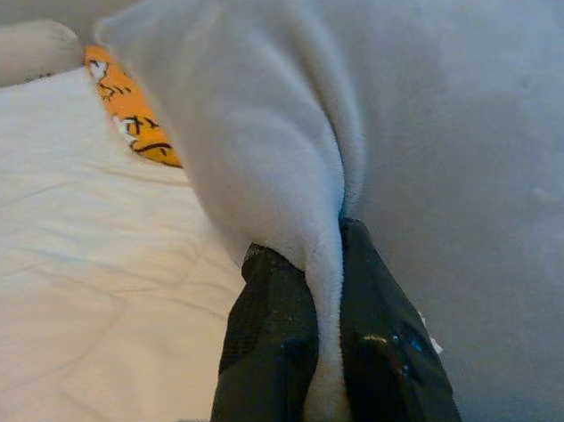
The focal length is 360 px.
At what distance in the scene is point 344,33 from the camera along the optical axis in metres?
0.107

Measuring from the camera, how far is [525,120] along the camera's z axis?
0.099 meters

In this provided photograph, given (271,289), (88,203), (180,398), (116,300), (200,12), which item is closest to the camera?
(271,289)

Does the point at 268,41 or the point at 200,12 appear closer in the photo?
the point at 268,41

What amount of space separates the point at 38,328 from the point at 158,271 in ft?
0.350

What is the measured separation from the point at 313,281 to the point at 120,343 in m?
0.282

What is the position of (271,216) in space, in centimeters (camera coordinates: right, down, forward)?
(-0.2, 0.1, 7.8)

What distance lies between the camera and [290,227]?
0.074 meters

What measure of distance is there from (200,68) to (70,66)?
3.029 feet

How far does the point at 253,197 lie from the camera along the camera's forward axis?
0.084 m

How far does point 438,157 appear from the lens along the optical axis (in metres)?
0.101

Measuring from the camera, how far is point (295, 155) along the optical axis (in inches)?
3.43

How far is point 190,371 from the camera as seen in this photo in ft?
0.895

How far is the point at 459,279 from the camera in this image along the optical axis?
0.093 metres

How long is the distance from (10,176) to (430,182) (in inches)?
22.94

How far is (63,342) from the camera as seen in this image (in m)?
0.297

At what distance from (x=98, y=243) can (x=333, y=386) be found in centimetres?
38.5

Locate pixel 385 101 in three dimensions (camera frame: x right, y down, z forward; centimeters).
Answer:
(3.0, -3.2, 10.5)

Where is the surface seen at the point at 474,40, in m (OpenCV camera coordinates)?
(0.057, -0.050, 0.106)

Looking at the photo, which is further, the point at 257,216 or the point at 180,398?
the point at 180,398

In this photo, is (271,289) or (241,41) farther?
(241,41)

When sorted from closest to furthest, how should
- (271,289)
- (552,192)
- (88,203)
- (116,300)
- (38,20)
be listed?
(271,289), (552,192), (116,300), (88,203), (38,20)

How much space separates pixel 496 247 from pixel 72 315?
1.111 feet
